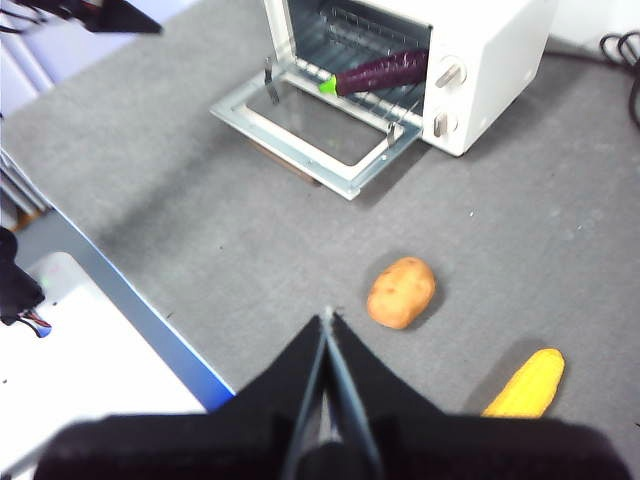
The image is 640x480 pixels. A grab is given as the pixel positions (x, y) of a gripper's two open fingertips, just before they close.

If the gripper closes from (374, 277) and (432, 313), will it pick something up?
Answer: Yes

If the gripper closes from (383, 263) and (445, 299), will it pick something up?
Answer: Yes

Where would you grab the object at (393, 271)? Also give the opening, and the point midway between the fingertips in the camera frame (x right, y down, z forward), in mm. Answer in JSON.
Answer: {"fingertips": [[374, 275], [430, 317]], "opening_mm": 80, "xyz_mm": [85, 66, 517]}

